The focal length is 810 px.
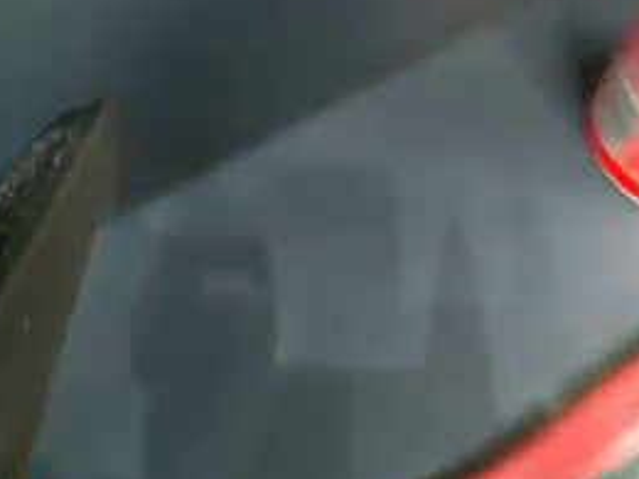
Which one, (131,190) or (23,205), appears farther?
(131,190)

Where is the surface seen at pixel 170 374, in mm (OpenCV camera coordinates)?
(-42, 39, 240)

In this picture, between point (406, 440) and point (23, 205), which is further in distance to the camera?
point (406, 440)

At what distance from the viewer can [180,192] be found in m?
0.258

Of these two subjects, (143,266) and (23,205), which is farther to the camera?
(143,266)

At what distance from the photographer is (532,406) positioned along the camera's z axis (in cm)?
23.8

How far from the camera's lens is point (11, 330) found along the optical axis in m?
0.094

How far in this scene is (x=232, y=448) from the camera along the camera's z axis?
0.233 meters

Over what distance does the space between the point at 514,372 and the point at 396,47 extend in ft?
0.377

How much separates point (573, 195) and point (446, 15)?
77mm

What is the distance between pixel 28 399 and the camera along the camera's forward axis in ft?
0.326

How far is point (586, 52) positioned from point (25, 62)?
0.629 ft

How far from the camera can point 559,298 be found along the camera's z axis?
0.808 ft

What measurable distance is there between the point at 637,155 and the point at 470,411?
0.095 m

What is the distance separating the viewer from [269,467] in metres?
0.231

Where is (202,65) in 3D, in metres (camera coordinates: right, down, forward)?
(-0.039, -0.060, 0.273)

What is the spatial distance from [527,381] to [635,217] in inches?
2.60

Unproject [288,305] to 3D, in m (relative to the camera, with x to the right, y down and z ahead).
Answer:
(-0.009, 0.020, 0.246)

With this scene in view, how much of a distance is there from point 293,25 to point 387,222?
7.9cm

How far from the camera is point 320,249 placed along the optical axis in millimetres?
252

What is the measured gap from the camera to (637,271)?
0.823 ft
